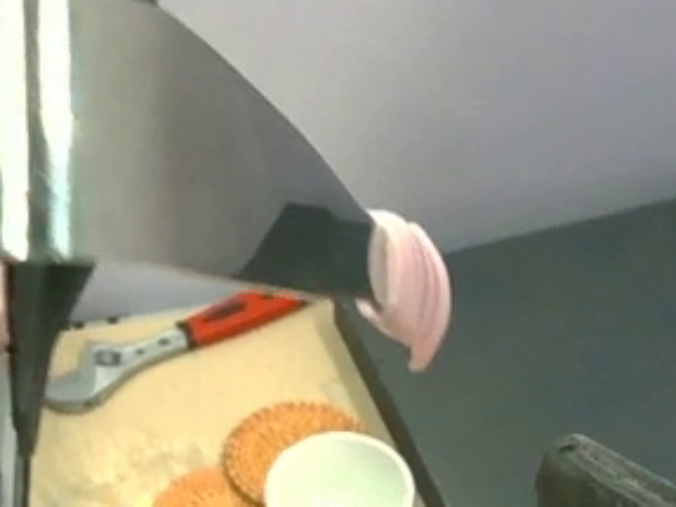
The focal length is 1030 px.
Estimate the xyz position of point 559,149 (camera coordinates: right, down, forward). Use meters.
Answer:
(0.183, -0.085, 0.889)

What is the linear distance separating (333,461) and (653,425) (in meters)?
0.222

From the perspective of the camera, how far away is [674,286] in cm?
79.9

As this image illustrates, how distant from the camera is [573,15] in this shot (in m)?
0.816

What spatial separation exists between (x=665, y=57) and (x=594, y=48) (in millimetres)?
64

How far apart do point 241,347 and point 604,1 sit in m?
0.385

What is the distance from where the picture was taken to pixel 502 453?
0.672 metres

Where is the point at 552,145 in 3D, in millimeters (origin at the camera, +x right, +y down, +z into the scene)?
(176, -88, 886)

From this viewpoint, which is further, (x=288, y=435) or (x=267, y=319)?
(x=267, y=319)

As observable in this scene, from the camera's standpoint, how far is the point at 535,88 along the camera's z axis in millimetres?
848

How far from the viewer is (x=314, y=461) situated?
62.3 cm

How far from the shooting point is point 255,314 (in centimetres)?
83.8

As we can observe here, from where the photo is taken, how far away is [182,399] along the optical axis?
30.68 inches

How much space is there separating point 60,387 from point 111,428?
2.29 inches

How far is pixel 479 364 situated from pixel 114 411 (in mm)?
278

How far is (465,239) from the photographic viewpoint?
0.927m

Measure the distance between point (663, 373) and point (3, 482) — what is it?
47.3cm

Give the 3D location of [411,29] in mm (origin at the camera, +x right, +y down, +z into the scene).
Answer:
(52, -166, 795)

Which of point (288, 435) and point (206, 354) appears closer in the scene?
point (288, 435)

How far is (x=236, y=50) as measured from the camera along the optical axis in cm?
77.6
